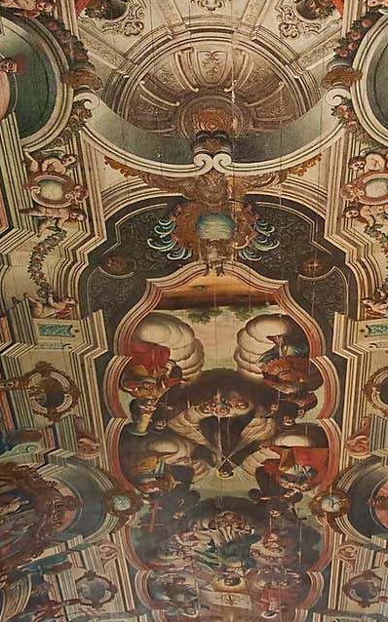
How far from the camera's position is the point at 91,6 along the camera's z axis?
981 centimetres

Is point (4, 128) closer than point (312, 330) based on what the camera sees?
Yes

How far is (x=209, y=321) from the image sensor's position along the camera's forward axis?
1328 centimetres

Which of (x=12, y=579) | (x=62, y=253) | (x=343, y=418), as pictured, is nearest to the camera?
(x=62, y=253)

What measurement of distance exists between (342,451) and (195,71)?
644cm

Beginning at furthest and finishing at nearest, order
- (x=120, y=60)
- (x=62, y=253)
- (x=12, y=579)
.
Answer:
(x=12, y=579)
(x=62, y=253)
(x=120, y=60)

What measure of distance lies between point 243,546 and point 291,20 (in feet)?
31.0

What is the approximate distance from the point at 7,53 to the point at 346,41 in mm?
2933

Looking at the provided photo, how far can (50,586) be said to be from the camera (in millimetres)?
17840

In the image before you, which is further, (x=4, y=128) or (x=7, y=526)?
(x=7, y=526)

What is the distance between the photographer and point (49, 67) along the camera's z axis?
1024 cm

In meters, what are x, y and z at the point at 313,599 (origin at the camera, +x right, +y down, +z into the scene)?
(1.90, 4.57, 18.59)

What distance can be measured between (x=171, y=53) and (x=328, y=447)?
21.7 feet

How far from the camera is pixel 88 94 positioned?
10.5m

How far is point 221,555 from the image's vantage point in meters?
17.5

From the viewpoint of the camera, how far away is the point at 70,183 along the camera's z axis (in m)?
11.4

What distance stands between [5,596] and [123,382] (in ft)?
17.0

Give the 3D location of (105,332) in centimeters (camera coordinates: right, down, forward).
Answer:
(-100, 25, 1328)

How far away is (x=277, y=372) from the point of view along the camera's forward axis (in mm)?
14039

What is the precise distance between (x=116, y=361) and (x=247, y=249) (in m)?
2.35

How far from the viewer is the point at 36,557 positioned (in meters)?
17.0

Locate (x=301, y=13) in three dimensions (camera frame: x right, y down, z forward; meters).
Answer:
(0.92, -2.54, 9.93)

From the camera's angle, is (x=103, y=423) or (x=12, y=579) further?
(x=12, y=579)
